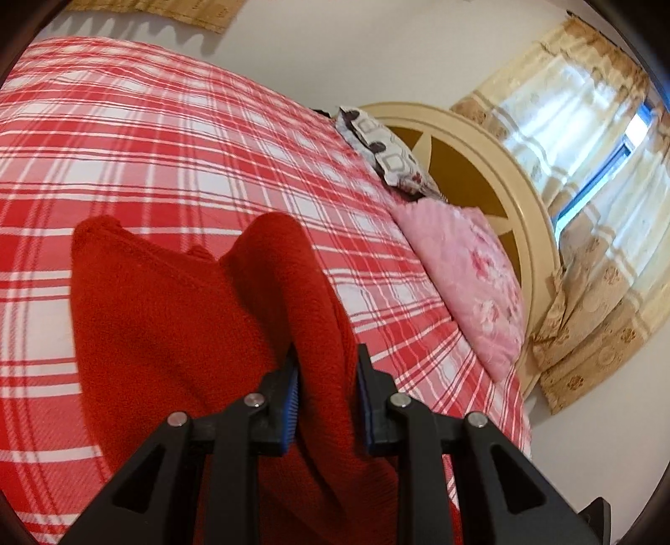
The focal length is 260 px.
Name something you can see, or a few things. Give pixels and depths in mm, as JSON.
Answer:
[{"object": "cream headboard", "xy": [494, 167], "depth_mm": 860}]

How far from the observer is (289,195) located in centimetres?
38.2

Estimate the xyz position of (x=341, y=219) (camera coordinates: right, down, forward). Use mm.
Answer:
(26, -120, 453)

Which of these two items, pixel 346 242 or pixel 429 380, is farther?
pixel 346 242

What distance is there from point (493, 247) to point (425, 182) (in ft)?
1.26

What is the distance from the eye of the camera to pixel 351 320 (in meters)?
0.31

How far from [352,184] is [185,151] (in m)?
0.45

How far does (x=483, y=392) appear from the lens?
42.9cm

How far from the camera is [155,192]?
20.6 centimetres

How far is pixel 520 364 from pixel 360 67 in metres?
2.10

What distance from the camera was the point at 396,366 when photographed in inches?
12.47

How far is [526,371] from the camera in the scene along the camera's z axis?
2.491 feet

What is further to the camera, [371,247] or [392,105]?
[392,105]

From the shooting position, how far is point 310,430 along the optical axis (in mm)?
91

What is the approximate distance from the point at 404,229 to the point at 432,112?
897 mm

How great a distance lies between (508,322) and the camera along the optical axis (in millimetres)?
568

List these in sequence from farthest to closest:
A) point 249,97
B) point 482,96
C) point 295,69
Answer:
point 295,69 → point 482,96 → point 249,97

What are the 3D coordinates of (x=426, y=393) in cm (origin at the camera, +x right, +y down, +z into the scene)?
(14.0, 14.9, 31.8)
